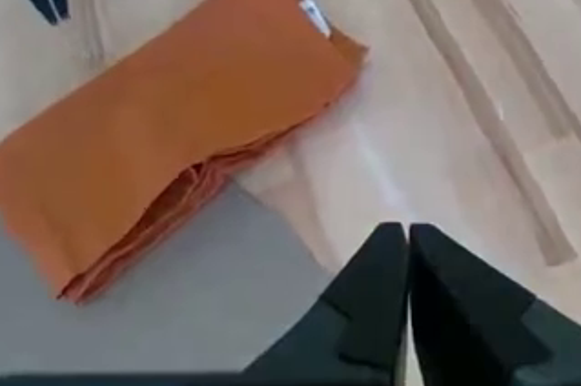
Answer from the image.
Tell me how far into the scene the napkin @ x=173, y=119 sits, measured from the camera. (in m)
Roughly 0.369 meters
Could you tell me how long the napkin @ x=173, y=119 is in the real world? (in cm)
Roughly 22.6 centimeters
